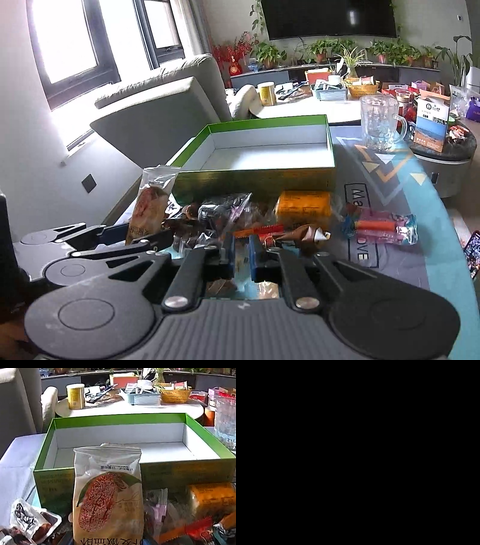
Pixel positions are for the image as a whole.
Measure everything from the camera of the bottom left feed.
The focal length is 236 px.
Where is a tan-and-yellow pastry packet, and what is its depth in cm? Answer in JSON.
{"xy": [109, 518], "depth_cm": 14.7}
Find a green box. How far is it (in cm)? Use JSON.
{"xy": [187, 474], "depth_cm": 29.7}
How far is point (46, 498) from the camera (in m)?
0.303
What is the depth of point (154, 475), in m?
0.293
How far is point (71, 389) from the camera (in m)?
1.035
